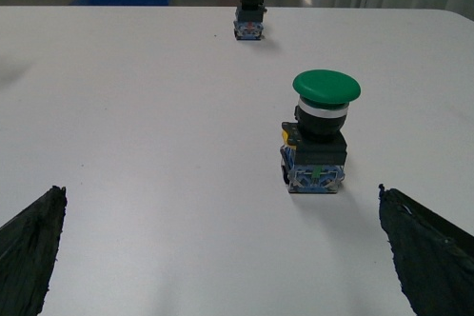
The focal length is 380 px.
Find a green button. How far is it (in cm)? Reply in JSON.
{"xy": [320, 86], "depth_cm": 21.5}
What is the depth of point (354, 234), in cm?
22.1
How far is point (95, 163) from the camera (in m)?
0.278
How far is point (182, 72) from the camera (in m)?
0.411
